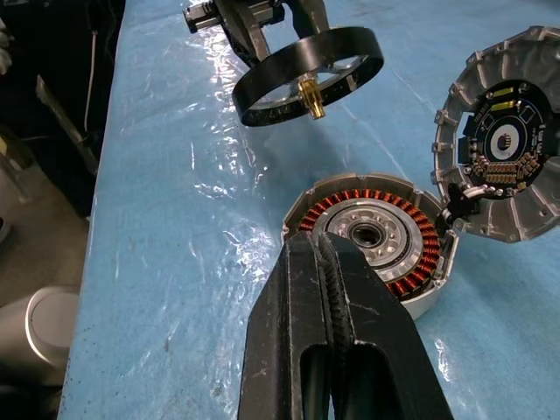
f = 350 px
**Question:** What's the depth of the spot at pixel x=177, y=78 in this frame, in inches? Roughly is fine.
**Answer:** 16

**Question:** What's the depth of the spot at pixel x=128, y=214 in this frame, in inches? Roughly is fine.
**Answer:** 10

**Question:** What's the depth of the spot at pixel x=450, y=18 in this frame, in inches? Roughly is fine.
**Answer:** 17

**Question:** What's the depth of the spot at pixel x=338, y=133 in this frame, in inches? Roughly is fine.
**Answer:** 12

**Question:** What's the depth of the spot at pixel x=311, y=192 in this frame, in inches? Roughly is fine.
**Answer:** 9

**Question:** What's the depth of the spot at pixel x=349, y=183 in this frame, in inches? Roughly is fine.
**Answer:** 9

